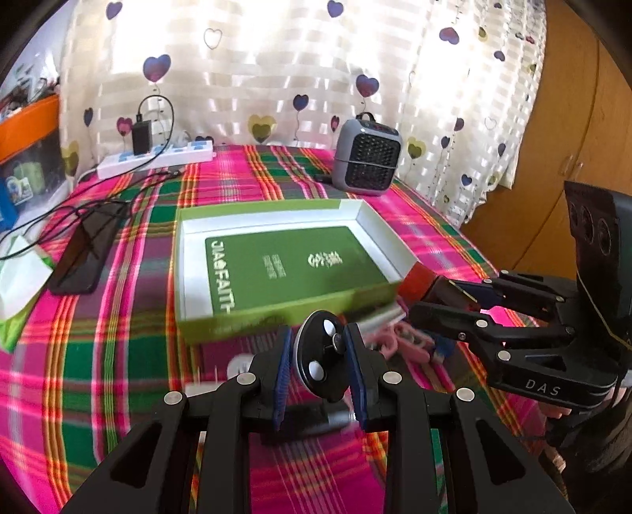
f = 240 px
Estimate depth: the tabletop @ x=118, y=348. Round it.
14 centimeters
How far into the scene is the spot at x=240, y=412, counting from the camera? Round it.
6 centimeters
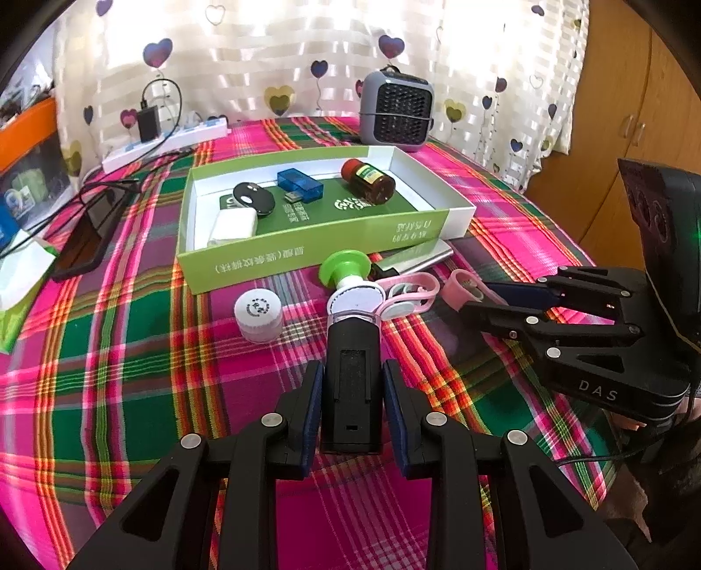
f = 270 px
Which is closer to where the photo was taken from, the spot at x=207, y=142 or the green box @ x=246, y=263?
The green box @ x=246, y=263
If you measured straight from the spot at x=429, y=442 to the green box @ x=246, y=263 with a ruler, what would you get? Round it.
14 centimeters
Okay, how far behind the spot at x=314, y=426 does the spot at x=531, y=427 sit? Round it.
4 centimeters
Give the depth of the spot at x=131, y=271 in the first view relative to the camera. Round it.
20 centimeters
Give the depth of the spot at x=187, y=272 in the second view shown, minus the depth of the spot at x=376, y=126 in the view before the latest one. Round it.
-20 centimeters
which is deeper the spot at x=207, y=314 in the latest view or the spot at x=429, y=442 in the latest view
The spot at x=207, y=314 in the latest view
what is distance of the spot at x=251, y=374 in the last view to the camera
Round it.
13 centimeters
